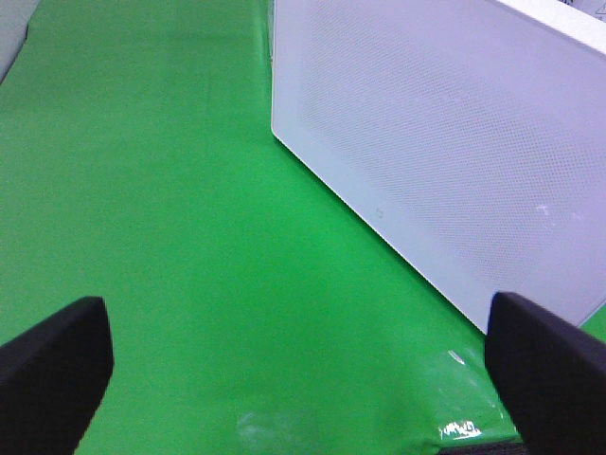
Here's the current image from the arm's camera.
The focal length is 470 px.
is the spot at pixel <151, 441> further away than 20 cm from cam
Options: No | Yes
Yes
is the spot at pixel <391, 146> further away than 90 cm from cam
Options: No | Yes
No
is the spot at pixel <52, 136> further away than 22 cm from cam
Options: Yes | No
Yes
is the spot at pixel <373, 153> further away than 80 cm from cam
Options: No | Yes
No
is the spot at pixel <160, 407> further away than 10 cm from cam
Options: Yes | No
Yes
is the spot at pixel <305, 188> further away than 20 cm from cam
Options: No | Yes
Yes
